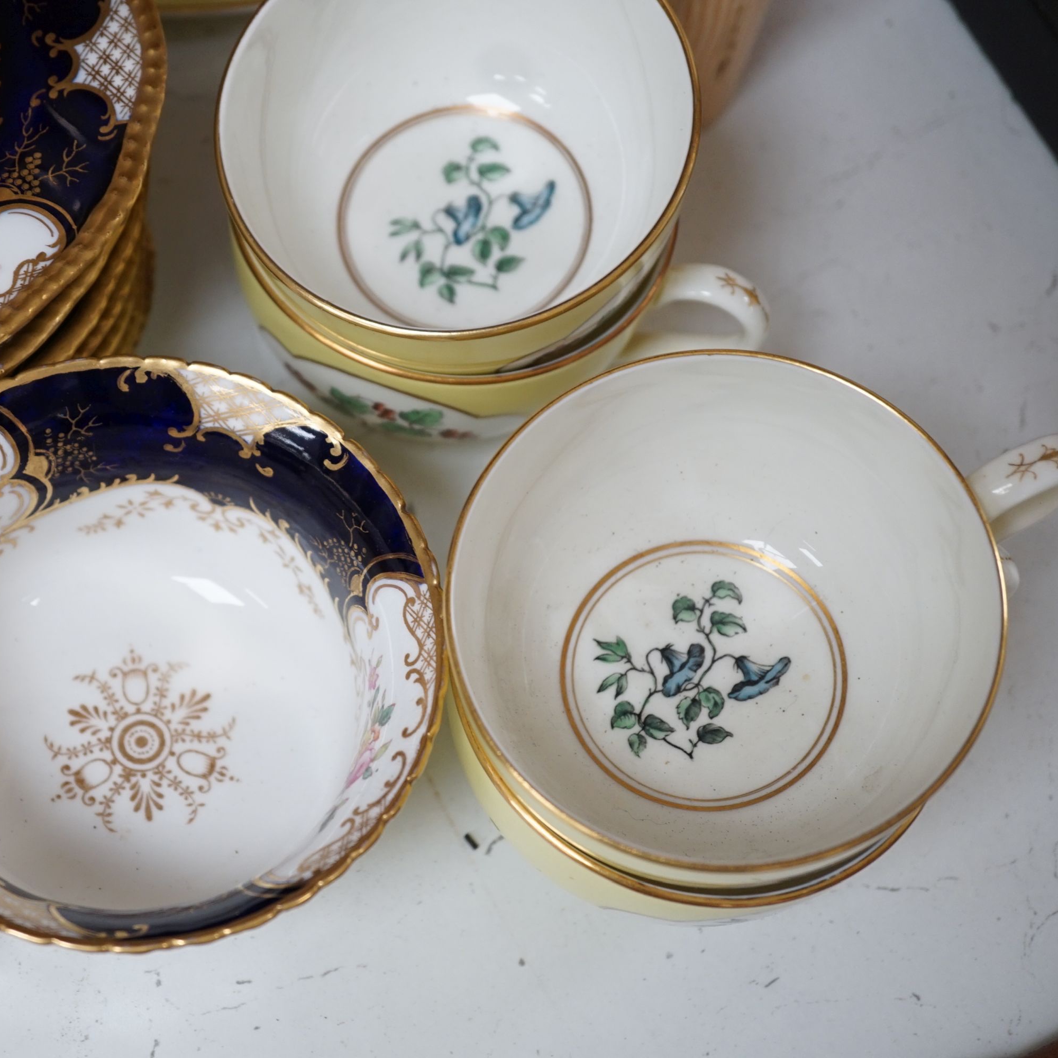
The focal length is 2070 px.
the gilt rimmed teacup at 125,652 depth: 15 in
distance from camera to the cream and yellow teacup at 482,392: 14 in
